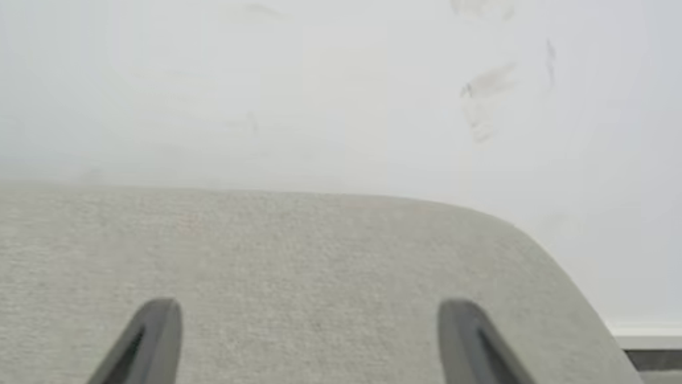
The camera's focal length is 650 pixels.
- nearest to cam (point (567, 310)|point (420, 146)): point (567, 310)
- distance camera to point (115, 32): 0.53 metres
- sensor-to-point (576, 217) distance: 0.69 metres
